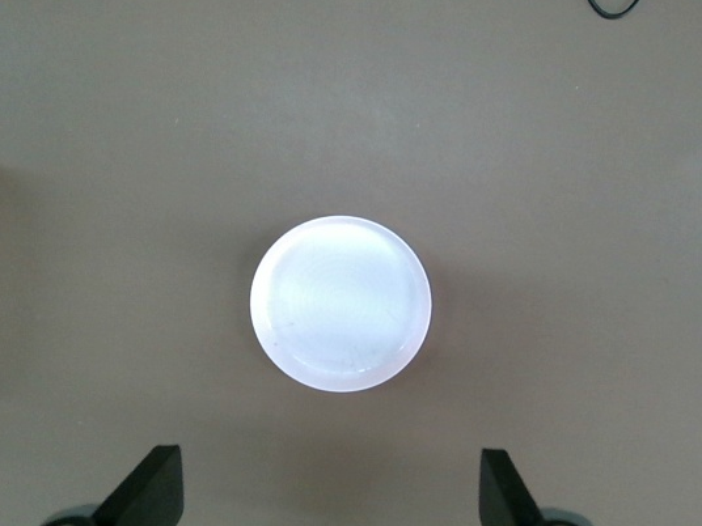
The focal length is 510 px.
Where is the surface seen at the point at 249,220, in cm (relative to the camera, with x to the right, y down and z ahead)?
(-10.4, -4.4, 52.7)

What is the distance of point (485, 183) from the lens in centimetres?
51.0

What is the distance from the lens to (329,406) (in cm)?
55.3

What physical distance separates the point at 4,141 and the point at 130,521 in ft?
1.775

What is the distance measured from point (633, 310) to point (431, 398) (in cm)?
23.3

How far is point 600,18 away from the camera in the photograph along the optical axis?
483 millimetres

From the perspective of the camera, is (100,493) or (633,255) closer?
(633,255)

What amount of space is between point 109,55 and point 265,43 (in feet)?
0.508

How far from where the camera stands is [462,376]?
540 millimetres

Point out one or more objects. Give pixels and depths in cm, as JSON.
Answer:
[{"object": "pink plate", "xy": [341, 301], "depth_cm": 52.9}]

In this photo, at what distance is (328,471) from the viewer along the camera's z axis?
0.563 meters

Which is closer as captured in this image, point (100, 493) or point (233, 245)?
point (233, 245)

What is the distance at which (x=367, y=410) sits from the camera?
551mm

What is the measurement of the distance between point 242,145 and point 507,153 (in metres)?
0.265

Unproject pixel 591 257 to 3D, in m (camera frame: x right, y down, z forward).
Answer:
(0.249, -0.006, 0.515)

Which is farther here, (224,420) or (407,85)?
(224,420)

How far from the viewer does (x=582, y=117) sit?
1.628 feet

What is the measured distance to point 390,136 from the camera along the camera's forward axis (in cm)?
50.8
